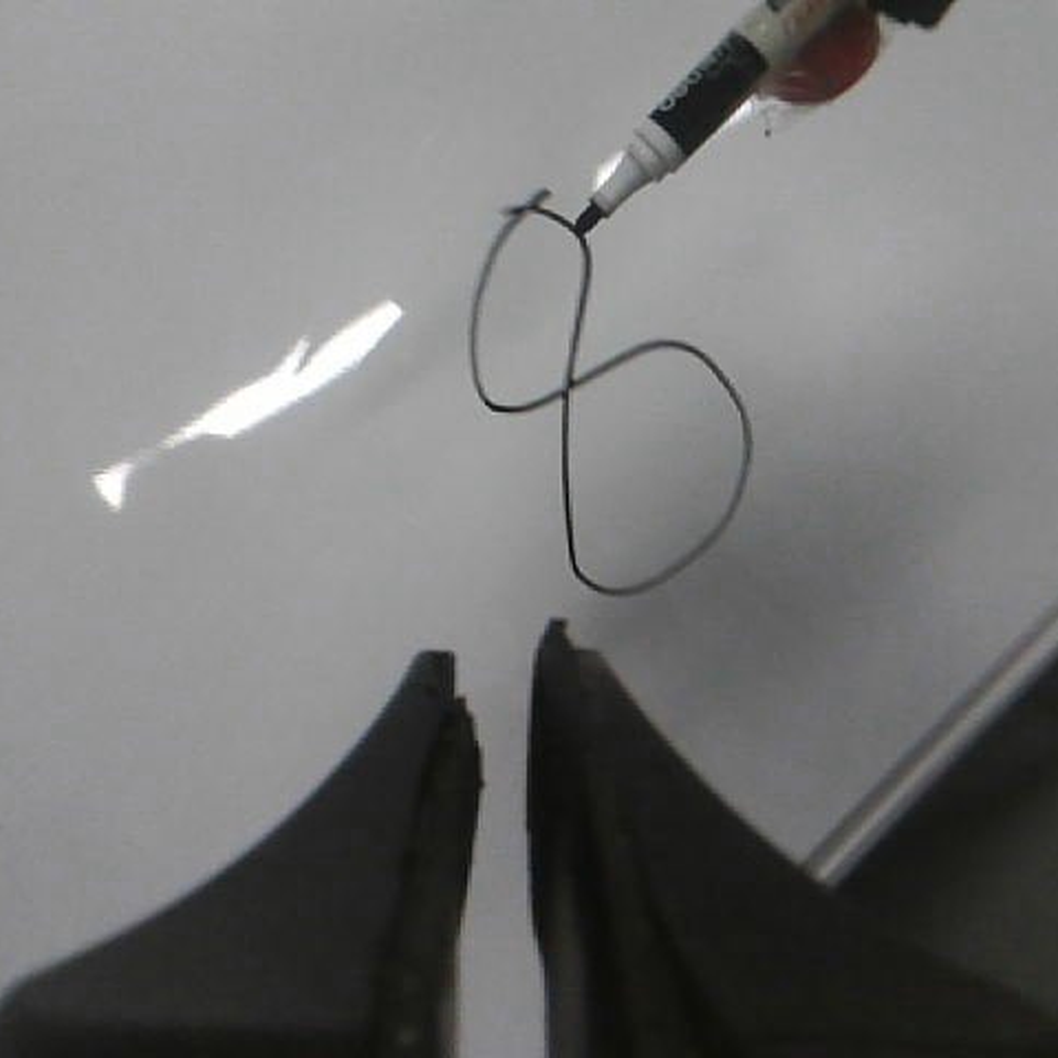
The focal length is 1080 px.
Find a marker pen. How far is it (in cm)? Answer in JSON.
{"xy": [765, 42], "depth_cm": 25.7}
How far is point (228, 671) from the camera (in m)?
0.38
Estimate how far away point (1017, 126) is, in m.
0.52
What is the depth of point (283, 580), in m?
0.38
